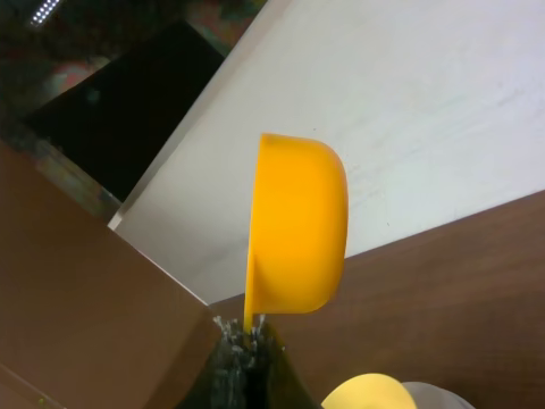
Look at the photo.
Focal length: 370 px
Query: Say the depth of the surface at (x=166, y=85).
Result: 42.9 in
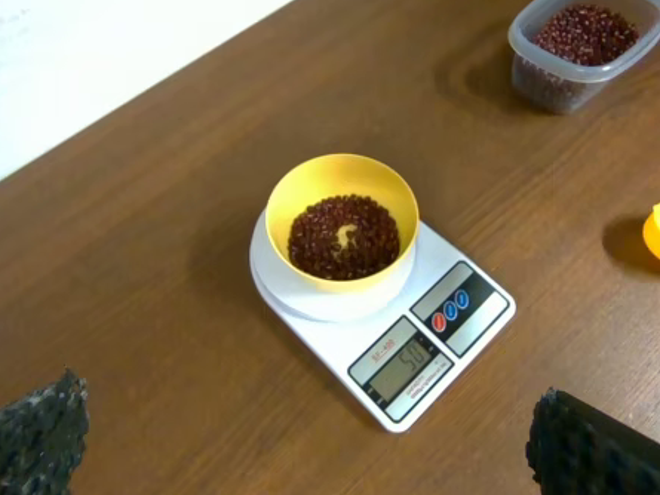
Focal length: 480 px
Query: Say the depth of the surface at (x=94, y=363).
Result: 16.3 in
